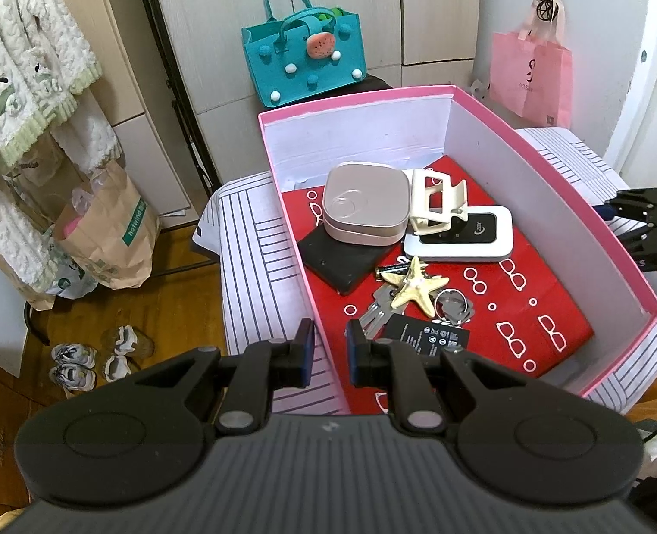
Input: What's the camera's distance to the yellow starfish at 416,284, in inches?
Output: 10.0
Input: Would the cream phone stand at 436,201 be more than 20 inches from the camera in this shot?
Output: No
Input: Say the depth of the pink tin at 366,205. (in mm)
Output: 261
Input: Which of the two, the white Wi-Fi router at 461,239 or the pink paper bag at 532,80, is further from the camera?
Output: pink paper bag
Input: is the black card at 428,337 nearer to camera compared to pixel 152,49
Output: Yes
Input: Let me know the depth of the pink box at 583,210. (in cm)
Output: 19.5
